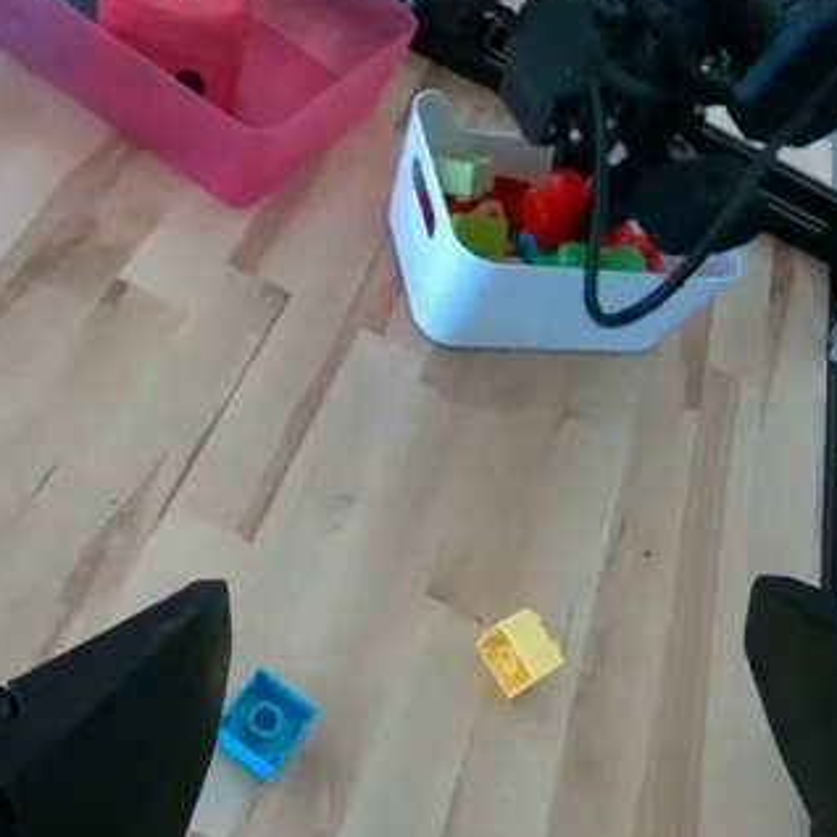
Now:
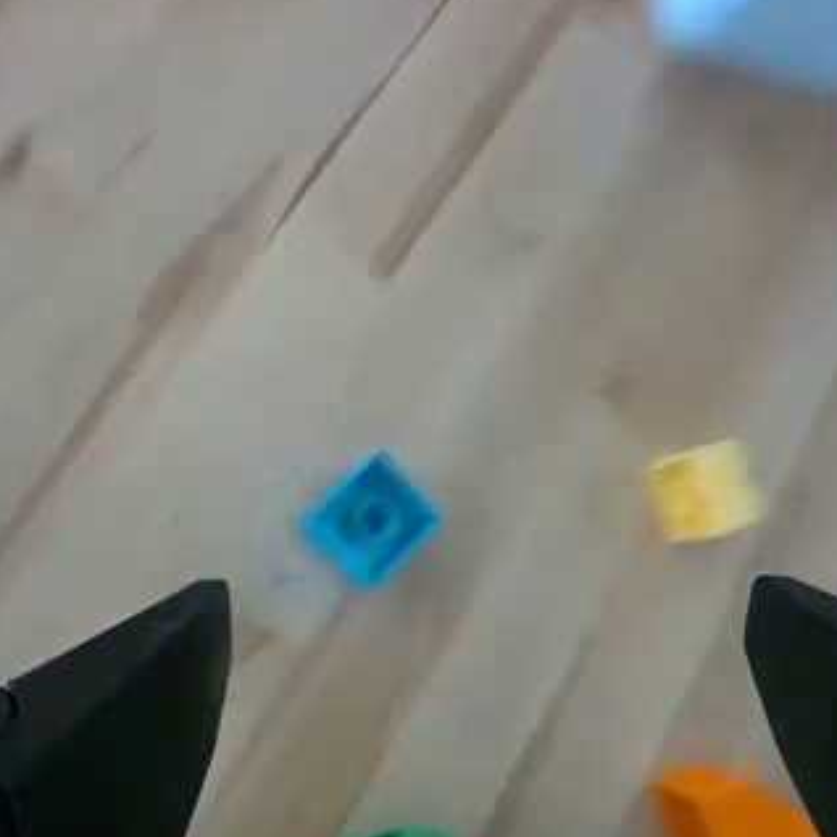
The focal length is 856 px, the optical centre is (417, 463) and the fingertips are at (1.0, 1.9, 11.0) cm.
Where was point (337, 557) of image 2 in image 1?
[242, 760]
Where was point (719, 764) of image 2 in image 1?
out of view
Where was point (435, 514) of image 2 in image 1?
[313, 708]
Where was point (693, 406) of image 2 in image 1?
[502, 589]
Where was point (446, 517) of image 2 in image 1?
[322, 709]
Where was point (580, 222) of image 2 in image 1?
[390, 474]
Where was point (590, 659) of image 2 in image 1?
[464, 807]
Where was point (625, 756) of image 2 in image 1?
out of view
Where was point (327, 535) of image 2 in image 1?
[231, 743]
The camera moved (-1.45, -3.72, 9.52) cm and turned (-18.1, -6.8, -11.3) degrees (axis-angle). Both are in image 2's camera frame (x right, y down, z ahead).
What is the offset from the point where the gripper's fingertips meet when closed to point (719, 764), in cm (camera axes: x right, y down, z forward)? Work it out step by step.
In image 1: out of view, so can't triangulate
Depth ~ 32.3 cm
Right of the camera ~ 11.5 cm
Down from the camera ~ 11.5 cm
From the fingertips = (right, down, depth) - fingertips = (11.5, 11.5, 32.3) - (1.0, 1.9, 11.0) = (10.5, 9.6, 21.3) cm
Between the fingers? no
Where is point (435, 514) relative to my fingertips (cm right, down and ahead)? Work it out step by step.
In image 1: (313, 708)
Lens distortion: small
Without the rotation = (313, 708) rotated by (18.1, 6.8, 11.3) degrees = (399, 418)
Parallax in y = 418 - 514 = -96 px
Pixels from centre = 418 - 463 = -45 px
Depth = (focal length * move down - pixels from centre * move ahead) / parallax = (856 * (-3.72) - (-45) * 9.52) / (-96) = (-3184.32 - (-428.4)) / (-96) = -2755.92 / (-96) = 28.7 cm
Right of the camera = (x - centre x) * depth / focal length = (435 - 417) * 28.7 / 856 = 0.6 cm
Down from the camera = (y - centre y) * depth / focal length = (514 - 463) * 28.7 / 856 = 1.7 cm
From the fingertips = (right, down, depth) - fingertips = (0.6, 1.7, 28.7) - (1.0, 1.9, 11.0) = (-0.4, -0.2, 17.7) cm
Between the fingers? no
